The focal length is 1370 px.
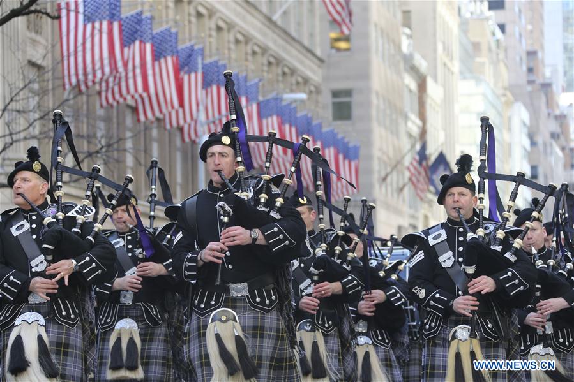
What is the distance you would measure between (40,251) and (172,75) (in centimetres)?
2014

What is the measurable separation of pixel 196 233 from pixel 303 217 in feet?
9.53

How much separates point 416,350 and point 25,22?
15.7 meters

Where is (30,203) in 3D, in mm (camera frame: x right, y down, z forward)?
(-1812, 90, 9672)

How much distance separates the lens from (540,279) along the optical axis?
469 inches

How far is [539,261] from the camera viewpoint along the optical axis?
1227cm

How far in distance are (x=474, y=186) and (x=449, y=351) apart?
1.36 metres

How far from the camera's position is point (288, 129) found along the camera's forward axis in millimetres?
37750

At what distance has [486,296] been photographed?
1044 cm

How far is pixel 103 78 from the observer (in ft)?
85.9

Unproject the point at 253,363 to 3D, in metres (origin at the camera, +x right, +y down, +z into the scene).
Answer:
(-0.22, 1.13, 8.89)

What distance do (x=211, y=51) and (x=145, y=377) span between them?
28.3 meters

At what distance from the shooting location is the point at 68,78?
25875 mm

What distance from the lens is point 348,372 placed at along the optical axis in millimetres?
12492

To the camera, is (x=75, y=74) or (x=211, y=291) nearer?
(x=211, y=291)

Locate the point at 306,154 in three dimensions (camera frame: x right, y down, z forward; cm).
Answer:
(14, -27, 1015)

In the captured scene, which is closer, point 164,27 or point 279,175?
point 279,175

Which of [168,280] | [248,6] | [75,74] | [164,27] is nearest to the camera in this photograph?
[168,280]

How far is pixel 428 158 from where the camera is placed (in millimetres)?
72250

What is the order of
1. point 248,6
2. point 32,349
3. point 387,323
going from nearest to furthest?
point 32,349 < point 387,323 < point 248,6

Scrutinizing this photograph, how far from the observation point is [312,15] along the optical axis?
56.5 m

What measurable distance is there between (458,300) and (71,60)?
16858 mm

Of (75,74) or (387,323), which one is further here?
(75,74)
